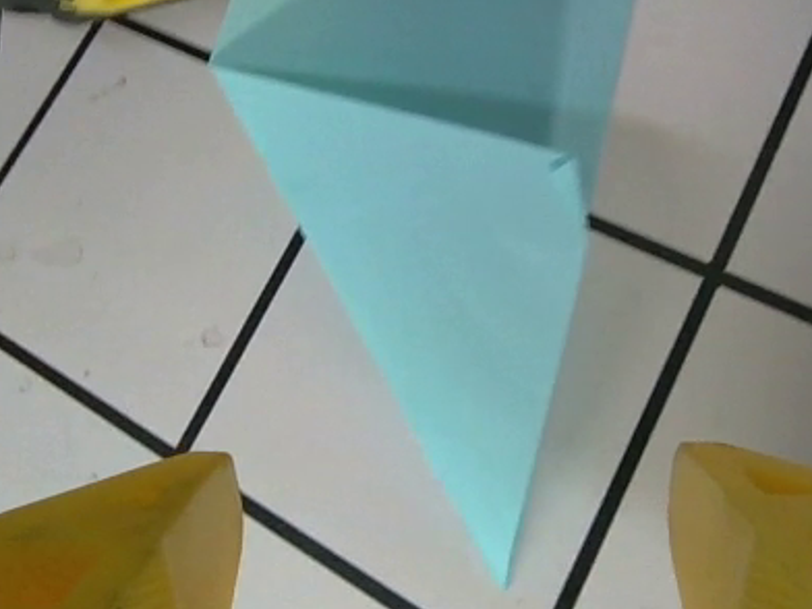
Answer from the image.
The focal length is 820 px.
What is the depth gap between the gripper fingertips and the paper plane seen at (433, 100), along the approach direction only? 5.1 in
